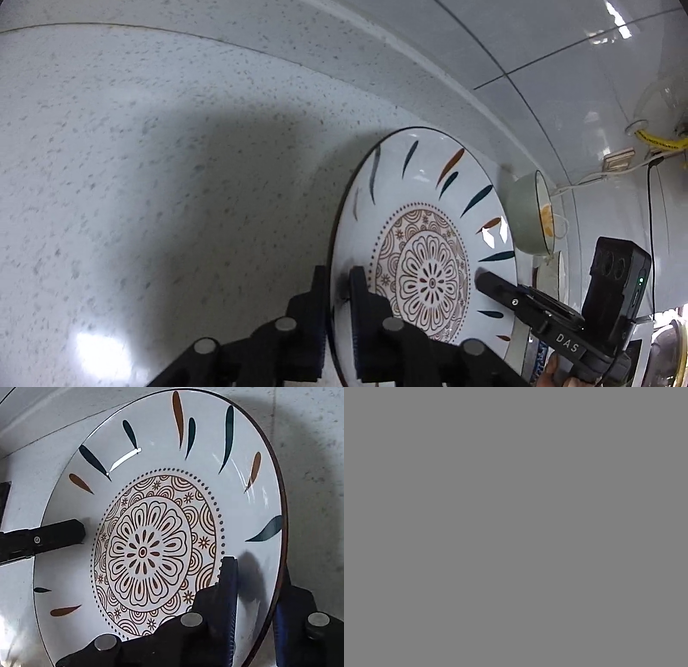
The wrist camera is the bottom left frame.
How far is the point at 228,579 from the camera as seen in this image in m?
0.11

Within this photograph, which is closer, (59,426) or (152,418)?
(152,418)

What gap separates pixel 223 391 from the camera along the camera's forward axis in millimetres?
173

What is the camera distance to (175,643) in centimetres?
7.5

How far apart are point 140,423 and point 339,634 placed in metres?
0.17

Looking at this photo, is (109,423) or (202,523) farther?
(109,423)

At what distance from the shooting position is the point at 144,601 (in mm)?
163

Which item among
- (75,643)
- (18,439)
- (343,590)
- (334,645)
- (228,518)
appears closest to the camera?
(334,645)

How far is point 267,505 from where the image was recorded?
11.4cm

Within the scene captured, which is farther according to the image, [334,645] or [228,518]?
[228,518]

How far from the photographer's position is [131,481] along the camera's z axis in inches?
7.72

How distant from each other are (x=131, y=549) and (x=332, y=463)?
0.13 meters

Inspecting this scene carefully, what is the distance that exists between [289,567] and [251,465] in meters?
0.05

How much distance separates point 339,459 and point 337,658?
98mm

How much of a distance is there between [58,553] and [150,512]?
90mm

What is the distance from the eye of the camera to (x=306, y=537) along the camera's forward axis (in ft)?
0.39

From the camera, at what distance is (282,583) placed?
95 mm

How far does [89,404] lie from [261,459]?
22.5cm

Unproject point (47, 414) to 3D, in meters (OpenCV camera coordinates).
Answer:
(-0.170, -0.135, 0.313)

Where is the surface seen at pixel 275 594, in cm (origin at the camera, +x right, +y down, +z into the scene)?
(3.5, 2.4, 9.1)

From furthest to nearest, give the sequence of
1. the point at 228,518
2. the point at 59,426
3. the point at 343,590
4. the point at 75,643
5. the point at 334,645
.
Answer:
1. the point at 59,426
2. the point at 75,643
3. the point at 228,518
4. the point at 343,590
5. the point at 334,645

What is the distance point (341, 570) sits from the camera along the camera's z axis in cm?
10.4

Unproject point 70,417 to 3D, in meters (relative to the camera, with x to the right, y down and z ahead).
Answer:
(-0.130, -0.124, 0.303)
